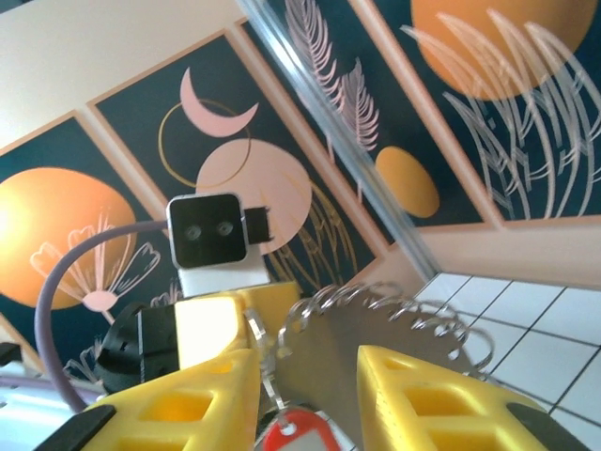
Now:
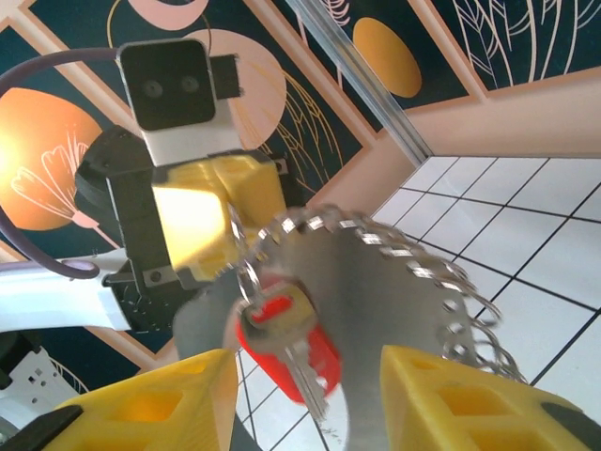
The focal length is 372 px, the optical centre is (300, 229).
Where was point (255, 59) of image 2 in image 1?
[287, 169]
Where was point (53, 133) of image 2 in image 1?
[85, 213]
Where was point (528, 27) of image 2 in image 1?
[546, 175]
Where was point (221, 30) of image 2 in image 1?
[259, 141]
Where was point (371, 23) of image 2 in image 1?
[396, 152]
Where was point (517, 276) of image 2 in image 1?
[560, 405]
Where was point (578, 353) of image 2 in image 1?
out of view
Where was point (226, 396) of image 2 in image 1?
on the gripper
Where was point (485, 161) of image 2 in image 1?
[500, 283]
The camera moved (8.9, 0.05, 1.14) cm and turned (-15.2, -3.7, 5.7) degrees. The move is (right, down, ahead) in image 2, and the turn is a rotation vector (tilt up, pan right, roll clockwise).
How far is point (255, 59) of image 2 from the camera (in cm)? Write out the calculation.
In image 1: (287, 169)
Lens distortion: small
With the camera's turn undone = (287, 169) rotated by (15.2, 3.7, -5.7) degrees = (299, 61)
Disparity in x = 299 - 255 = 44 px
Pixels from centre = 299 - 300 = -1 px
Depth = (focal length * move right - pixels from centre * move ahead) / disparity = (372 * 8.9 - (-1) * 1.14) / 44 = (3310.8 - (-1.14)) / 44 = 3311.94 / 44 = 75.3 cm
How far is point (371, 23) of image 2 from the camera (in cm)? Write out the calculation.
In image 1: (396, 152)
Lens distortion: small
With the camera's turn undone = (396, 152) rotated by (15.2, 3.7, -5.7) degrees = (419, 26)
Disparity in x = 419 - 371 = 48 px
Pixels from centre = 419 - 300 = 119 px
Depth = (focal length * move right - pixels from centre * move ahead) / disparity = (372 * 8.9 - 119 * 1.14) / 48 = (3310.8 - 135.66) / 48 = 3175.14 / 48 = 66.1 cm
